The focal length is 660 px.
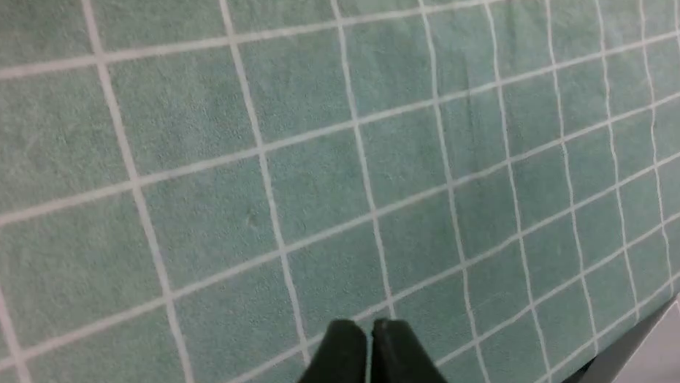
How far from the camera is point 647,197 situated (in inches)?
16.46

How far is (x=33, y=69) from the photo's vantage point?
7.74 inches

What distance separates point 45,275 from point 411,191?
6.00 inches

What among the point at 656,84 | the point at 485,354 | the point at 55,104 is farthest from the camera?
the point at 656,84

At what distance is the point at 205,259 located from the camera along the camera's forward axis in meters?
0.231

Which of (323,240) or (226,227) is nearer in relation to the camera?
(226,227)

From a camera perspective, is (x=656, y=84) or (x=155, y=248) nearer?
(x=155, y=248)

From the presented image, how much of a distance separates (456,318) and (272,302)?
10.4 cm

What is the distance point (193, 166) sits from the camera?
227 mm

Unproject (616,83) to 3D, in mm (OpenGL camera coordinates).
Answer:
(165, 64, -393)

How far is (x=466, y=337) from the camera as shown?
1.036 ft

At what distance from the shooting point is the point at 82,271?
20.6 centimetres

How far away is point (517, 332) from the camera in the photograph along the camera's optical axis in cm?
34.0

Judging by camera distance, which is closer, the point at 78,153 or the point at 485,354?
the point at 78,153

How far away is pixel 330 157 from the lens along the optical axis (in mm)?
263

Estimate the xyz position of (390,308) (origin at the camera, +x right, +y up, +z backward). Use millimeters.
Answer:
(22, -51, -285)

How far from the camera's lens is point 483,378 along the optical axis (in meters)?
0.324

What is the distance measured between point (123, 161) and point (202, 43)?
4.9 cm

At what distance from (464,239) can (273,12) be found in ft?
0.456

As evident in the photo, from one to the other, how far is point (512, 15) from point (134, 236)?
0.713 ft

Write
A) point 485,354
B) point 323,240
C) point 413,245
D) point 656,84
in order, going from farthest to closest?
point 656,84 > point 485,354 > point 413,245 > point 323,240

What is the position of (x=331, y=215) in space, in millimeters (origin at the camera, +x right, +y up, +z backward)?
(-4, -10, -264)
